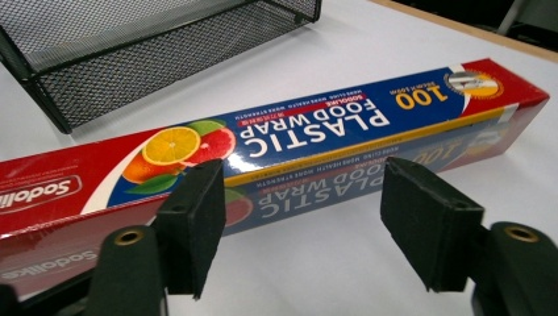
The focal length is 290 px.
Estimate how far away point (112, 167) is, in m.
0.148
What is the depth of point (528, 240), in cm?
6.0
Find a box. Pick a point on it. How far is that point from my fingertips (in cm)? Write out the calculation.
Where the fingertips would meet: pixel (301, 174), depth ≈ 11.2 cm
Box: pixel (304, 148), depth ≈ 15.7 cm
Ahead = object depth - fingertip depth = 15.7 - 11.2 = 4.5 cm
Right of the fingertips ≈ 0.5 cm
Down from the fingertips ≈ -1.2 cm
Distance = √(ahead² + right² + down²) = √(4.5² + 0.5² + (-1.2)²) = 4.7 cm
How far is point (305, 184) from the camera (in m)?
0.169
